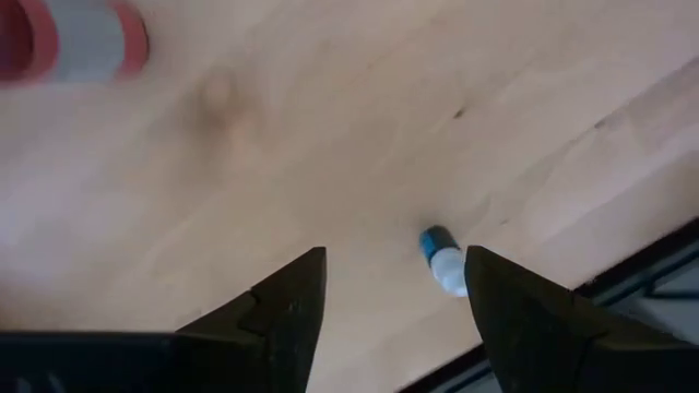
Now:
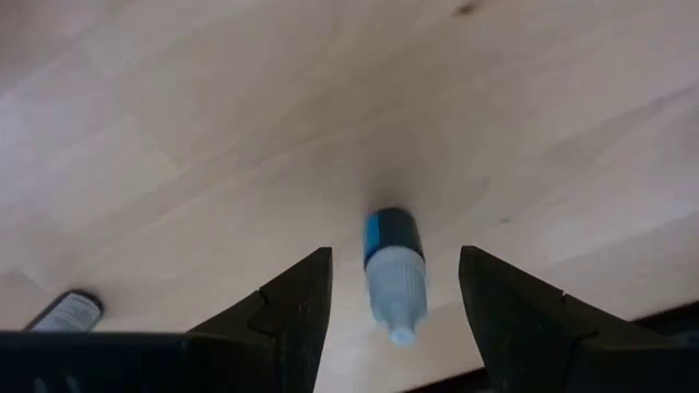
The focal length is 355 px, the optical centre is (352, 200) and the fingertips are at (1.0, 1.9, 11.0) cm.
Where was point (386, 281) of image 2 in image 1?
[445, 270]
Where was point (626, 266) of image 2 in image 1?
[586, 236]
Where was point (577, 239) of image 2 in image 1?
[550, 224]
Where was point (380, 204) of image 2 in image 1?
[426, 226]
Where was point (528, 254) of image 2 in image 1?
[522, 240]
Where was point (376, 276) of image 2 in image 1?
[438, 269]
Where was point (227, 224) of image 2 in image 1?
[333, 255]
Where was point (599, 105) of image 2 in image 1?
[544, 145]
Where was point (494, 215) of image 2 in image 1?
[496, 220]
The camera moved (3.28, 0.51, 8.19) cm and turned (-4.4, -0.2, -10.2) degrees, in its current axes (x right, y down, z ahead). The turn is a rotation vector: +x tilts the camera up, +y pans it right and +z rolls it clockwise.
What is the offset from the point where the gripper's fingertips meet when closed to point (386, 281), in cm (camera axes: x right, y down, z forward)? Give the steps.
Match in image 1: (445, 270)
Lens distortion: small
Without the rotation = (445, 270) rotated by (4.4, 0.2, 10.2) degrees = (434, 257)
Shift in x = 434 − 386 = 48 px
Pixels from centre = 434 − 352 = 82 px
Depth = (focal length × move right − pixels from centre × move ahead) ÷ shift = (355 × 3.28 − 82 × 8.19) ÷ 48 = (1164.4 − 671.58) ÷ 48 = 492.82 ÷ 48 = 10.3 cm
Right of the camera = (x − centre x) × depth ÷ focal length = (386 − 352) × 10.3 ÷ 355 = 1.0 cm
Down from the camera = (y − centre y) × depth ÷ focal length = (281 − 200) × 10.3 ÷ 355 = 2.4 cm
Offset = (right, down, depth) − fingertips = (1.0, 2.4, 10.3) − (1.0, 1.9, 11.0) = (0.0, 0.5, -0.7) cm
Between the fingers? yes
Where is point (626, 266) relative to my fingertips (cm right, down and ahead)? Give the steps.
Match in image 1: (586, 236)
Lens distortion: small
Without the rotation = (586, 236) rotated by (4.4, 0.2, 10.2) degrees = (578, 249)
Shift in x = 578 − 626 = -48 px
Pixels from centre = 578 − 352 = 226 px
Depth = (focal length × move right − pixels from centre × move ahead) ÷ shift = (355 × 3.28 − 226 × 8.19) ÷ (-48) = (1164.4 − 1850.94) ÷ (-48) = -686.54 ÷ (-48) = 14.3 cm
Right of the camera ≈ 11.2 cm
Down from the camera ≈ 2.7 cm
Offset = (right, down, depth) − fingertips = (11.2, 2.7, 14.3) − (1.0, 1.9, 11.0) = (10.2, 0.8, 3.3) cm
Between the fingers? no
